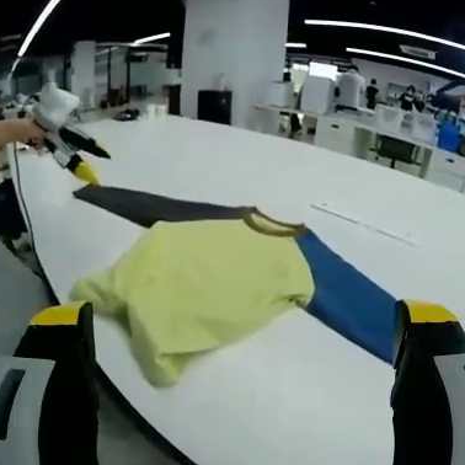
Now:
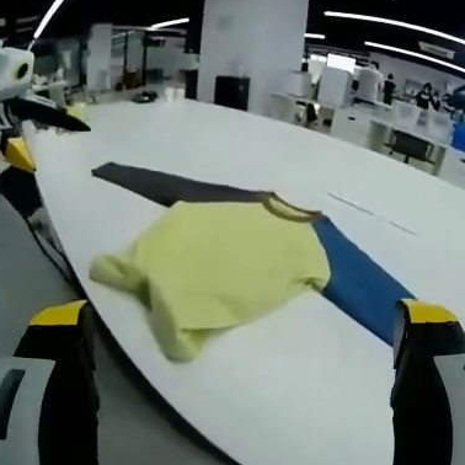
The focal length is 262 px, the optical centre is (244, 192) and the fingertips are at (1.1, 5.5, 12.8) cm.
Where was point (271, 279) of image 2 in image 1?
[253, 298]
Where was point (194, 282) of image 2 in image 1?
[175, 304]
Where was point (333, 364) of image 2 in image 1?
[320, 382]
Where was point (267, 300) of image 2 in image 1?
[250, 320]
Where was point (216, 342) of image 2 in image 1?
[198, 366]
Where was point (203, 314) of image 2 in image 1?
[184, 337]
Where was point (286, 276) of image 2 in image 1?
[268, 293]
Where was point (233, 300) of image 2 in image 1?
[214, 322]
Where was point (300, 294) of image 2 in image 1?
[284, 312]
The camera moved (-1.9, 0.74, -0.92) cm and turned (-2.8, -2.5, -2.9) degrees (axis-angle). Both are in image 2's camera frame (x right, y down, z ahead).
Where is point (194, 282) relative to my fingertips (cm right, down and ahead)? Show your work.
Match in image 1: (175, 304)
Lens distortion: too large to triangulate
Depth by eye ≈ 33.7 cm
Right of the camera ≈ -6.7 cm
Down from the camera ≈ 12.3 cm
Offset = (right, down, depth) - fingertips = (-6.7, 12.3, 33.7) - (1.1, 5.5, 12.8) = (-7.8, 6.8, 20.9) cm
Would closing now pinch that exact spot? no
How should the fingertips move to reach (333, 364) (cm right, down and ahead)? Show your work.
Match in image 1: (320, 382)
Lens distortion: too large to triangulate
Depth by eye ≈ 24.9 cm
Right of the camera ≈ 10.7 cm
Down from the camera ≈ 20.6 cm
Offset = (right, down, depth) - fingertips = (10.7, 20.6, 24.9) - (1.1, 5.5, 12.8) = (9.6, 15.1, 12.1) cm
Would closing now pinch that exact spot? no
